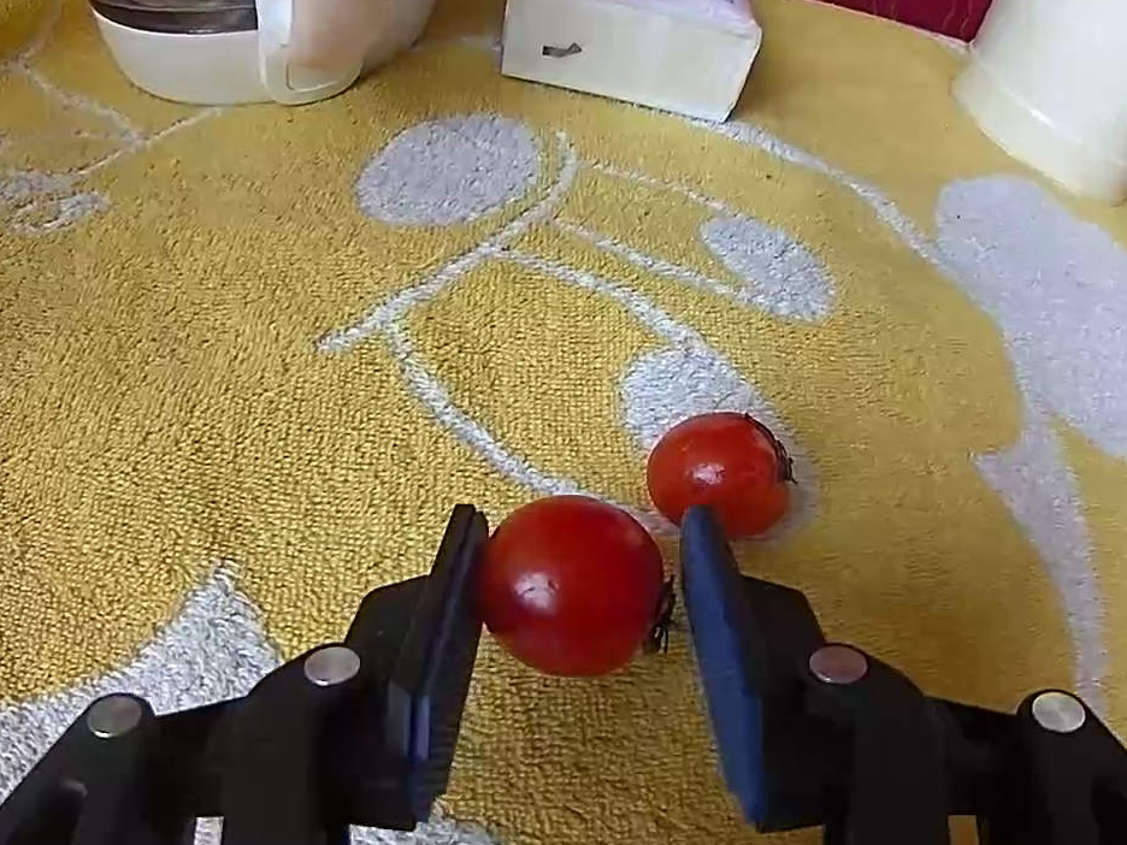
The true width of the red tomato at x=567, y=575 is 29 mm.
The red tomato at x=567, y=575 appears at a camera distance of 103 mm.
